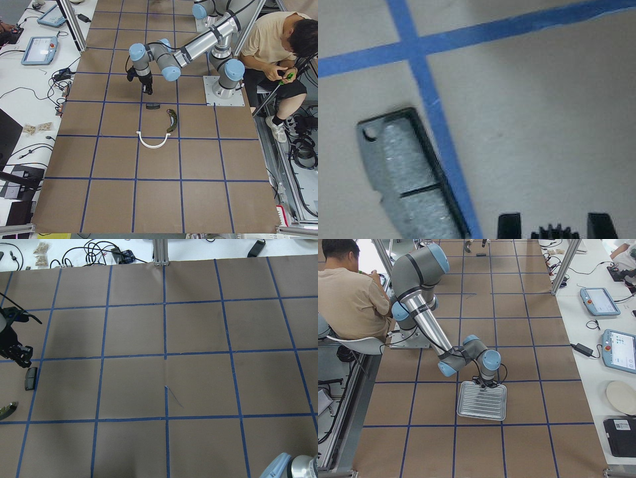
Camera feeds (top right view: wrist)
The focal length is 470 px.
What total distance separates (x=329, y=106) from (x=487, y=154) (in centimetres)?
9.1

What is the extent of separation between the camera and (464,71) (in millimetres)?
250

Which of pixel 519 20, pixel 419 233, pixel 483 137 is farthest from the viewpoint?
pixel 419 233

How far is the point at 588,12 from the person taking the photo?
23.1cm

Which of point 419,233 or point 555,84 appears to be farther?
point 419,233

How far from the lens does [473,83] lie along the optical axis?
252 mm

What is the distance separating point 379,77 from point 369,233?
0.326 ft

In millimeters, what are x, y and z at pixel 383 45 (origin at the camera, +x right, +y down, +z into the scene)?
(-49, -39, 248)

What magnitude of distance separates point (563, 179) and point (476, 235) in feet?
0.210

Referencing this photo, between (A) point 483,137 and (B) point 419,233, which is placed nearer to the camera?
(A) point 483,137

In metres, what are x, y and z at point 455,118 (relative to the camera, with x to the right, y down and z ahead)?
(-0.012, -0.001, 0.261)

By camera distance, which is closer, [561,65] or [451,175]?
[561,65]

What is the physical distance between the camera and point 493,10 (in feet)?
0.772

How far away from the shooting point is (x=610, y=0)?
227 mm

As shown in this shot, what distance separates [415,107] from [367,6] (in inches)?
2.33

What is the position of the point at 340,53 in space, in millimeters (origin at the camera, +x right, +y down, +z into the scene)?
(-72, -35, 252)

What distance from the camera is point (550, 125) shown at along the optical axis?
10.13 inches

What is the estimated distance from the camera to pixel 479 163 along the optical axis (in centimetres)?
27.1

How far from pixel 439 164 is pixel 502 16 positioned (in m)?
0.092

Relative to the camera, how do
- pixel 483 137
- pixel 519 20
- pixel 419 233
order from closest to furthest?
pixel 519 20 → pixel 483 137 → pixel 419 233

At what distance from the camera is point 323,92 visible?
26.2 cm

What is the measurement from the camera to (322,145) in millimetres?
275

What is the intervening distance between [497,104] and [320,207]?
12.4 centimetres
